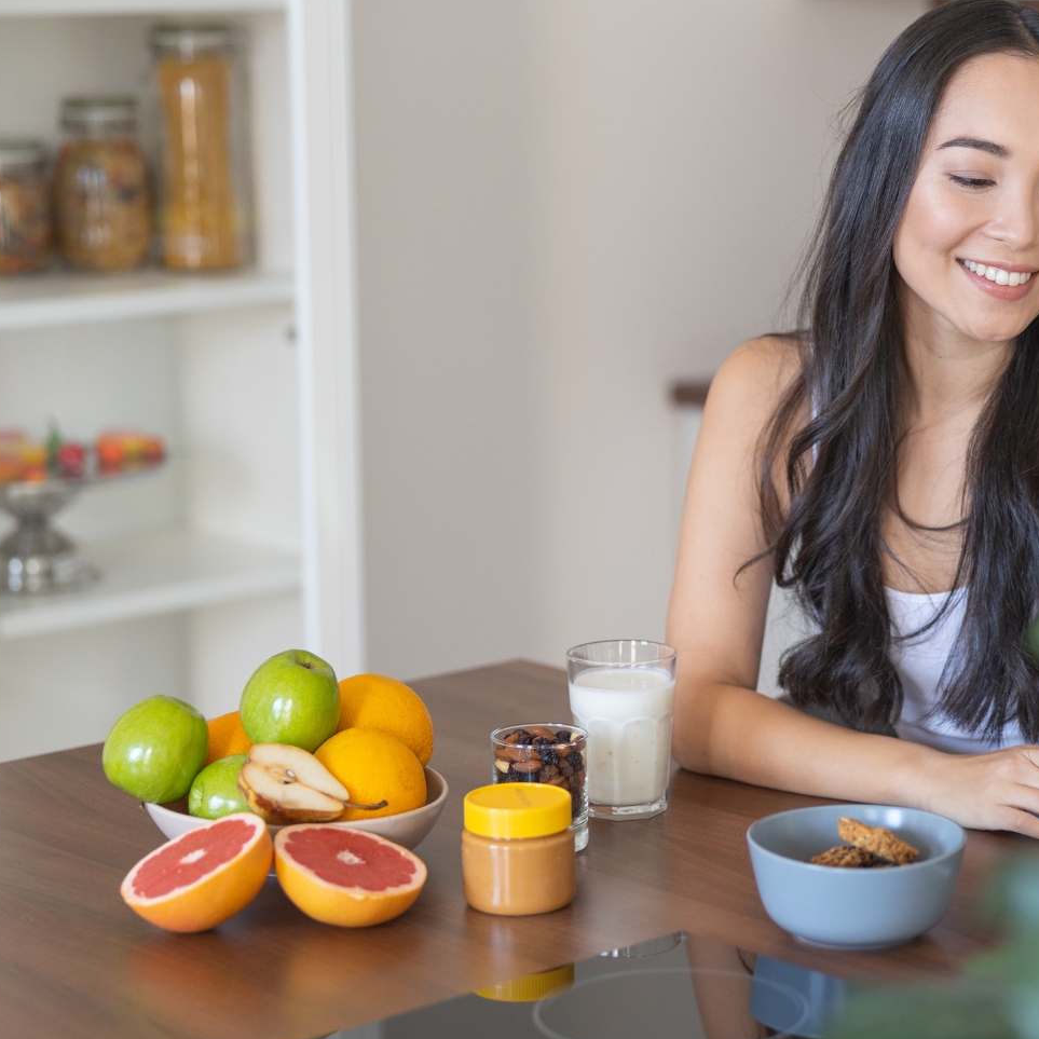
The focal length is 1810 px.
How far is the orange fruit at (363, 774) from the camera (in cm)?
111.8
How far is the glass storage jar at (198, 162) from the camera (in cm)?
239.8
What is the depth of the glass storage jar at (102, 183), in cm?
234.4
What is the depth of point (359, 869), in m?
1.044
